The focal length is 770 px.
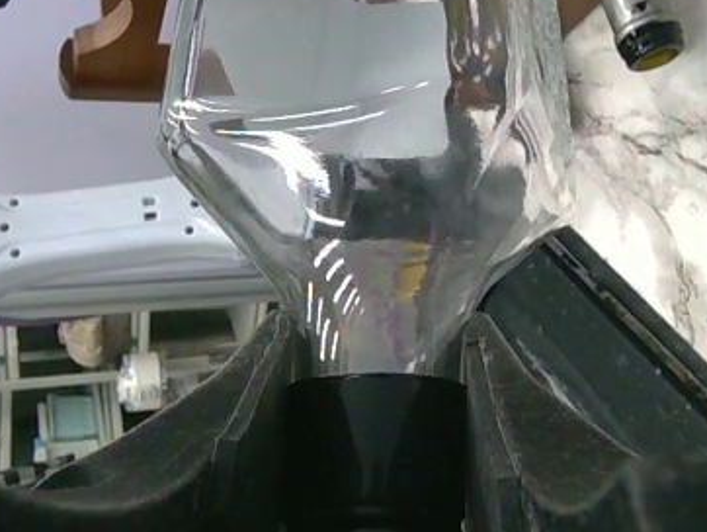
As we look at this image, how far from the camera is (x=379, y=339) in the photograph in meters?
0.119

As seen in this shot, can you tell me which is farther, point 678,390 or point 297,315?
point 678,390

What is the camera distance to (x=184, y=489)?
0.068 meters

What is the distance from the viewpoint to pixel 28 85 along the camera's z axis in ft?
2.390

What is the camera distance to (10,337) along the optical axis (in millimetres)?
2690

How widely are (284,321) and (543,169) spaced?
50mm

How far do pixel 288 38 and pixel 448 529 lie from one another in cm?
7.8

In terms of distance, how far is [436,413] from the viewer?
4.55 inches

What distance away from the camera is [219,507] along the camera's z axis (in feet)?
0.228

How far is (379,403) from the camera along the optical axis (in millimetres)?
114

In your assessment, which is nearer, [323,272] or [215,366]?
[323,272]

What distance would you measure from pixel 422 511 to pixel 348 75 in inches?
2.56

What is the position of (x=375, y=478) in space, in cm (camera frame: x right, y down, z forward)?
(0.3, 3.0, 11.0)

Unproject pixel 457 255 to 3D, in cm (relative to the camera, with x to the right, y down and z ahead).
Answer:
(1.6, -0.2, 11.8)

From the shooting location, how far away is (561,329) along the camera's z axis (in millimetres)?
456

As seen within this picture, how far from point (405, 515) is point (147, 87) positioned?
35.6 centimetres

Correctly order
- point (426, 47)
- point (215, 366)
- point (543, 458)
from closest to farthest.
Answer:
point (543, 458)
point (426, 47)
point (215, 366)
